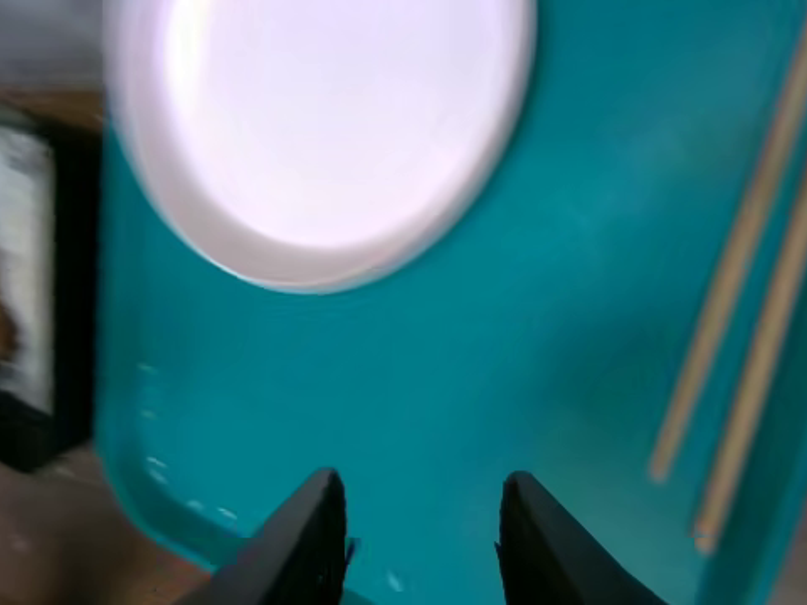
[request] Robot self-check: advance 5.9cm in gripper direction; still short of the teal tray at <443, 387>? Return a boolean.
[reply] true
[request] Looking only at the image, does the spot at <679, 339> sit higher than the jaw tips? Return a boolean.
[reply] true
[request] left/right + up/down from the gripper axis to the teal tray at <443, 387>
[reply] 0.8cm to the right, then 5.1cm down
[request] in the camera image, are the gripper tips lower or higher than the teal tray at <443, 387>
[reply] lower
